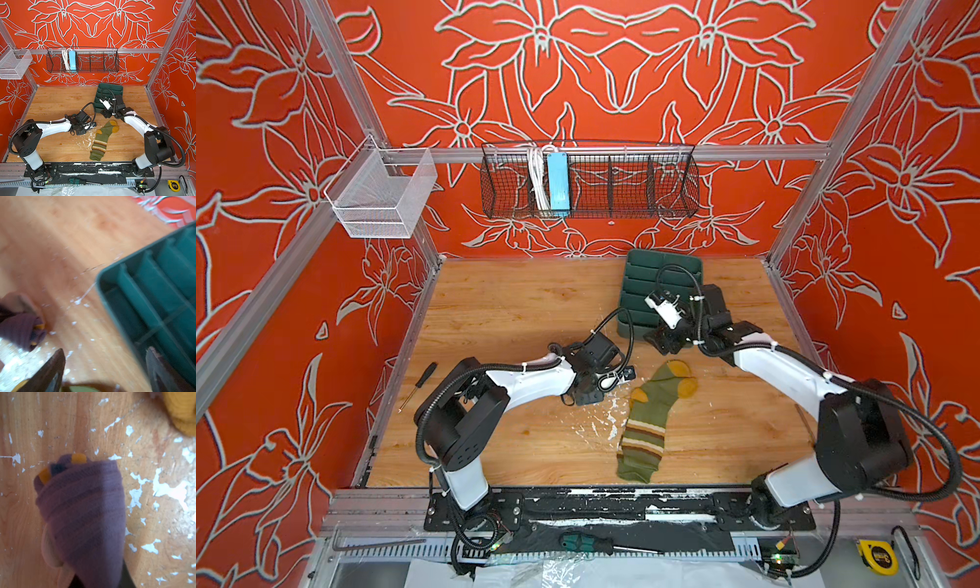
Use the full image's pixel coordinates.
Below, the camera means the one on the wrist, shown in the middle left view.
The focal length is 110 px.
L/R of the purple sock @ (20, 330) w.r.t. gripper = left
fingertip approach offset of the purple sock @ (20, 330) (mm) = 70
